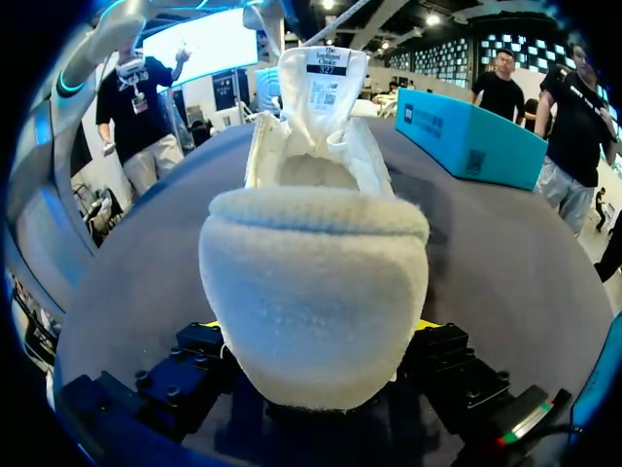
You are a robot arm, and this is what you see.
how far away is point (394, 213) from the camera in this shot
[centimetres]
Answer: ~4.7 centimetres
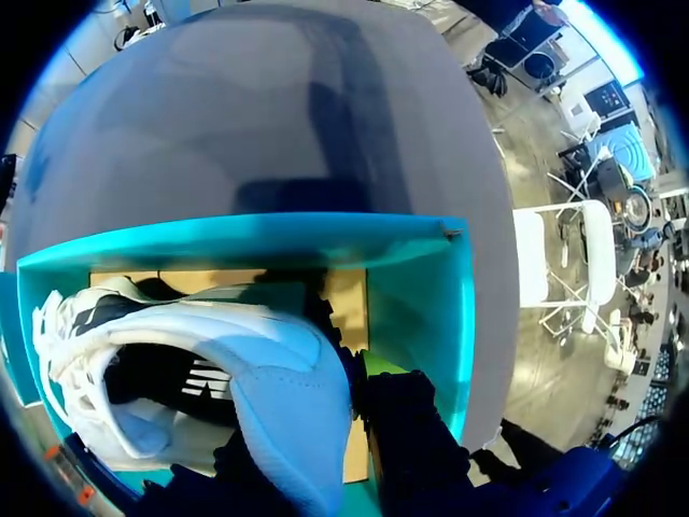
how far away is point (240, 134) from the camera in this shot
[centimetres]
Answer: ~20.6 centimetres
